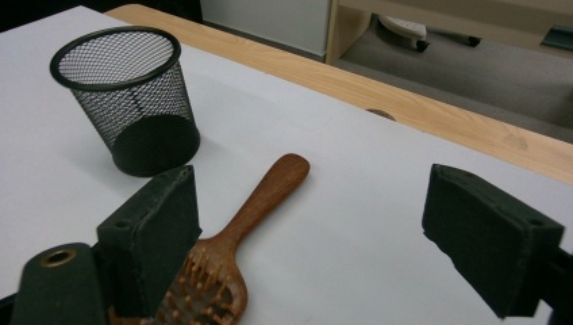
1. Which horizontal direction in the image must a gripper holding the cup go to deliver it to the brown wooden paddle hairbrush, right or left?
Right.
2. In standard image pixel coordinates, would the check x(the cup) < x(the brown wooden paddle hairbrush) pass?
Yes.
